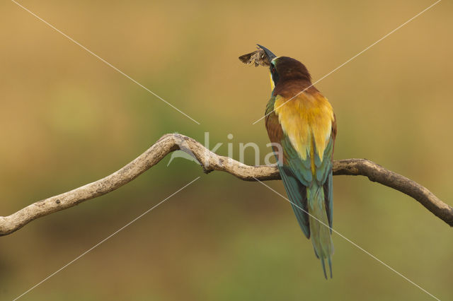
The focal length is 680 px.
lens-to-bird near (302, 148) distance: 70 centimeters
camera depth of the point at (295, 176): 70 centimeters
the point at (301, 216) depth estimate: 68 centimeters
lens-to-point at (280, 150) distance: 72 centimeters
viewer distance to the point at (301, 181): 69 centimeters
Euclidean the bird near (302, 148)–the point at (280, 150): 3 centimeters
